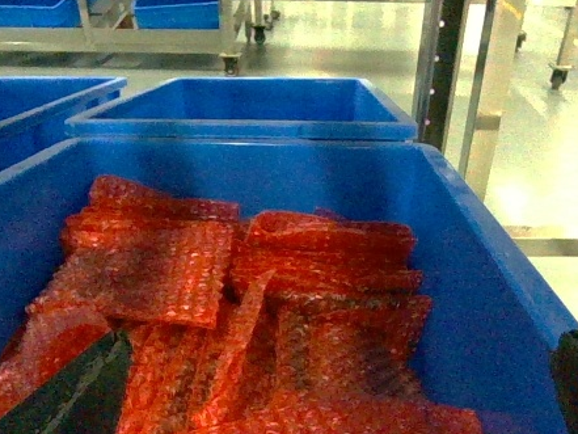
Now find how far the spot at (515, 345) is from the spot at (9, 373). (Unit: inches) 10.2 inches.
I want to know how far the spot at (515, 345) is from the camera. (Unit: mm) 234 millimeters.
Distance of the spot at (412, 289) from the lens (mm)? 413 millimeters.
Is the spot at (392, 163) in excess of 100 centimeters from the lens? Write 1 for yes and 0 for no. 0
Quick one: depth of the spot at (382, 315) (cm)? 39.9 centimeters.
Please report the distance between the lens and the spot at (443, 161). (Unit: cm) 44.1 centimeters.
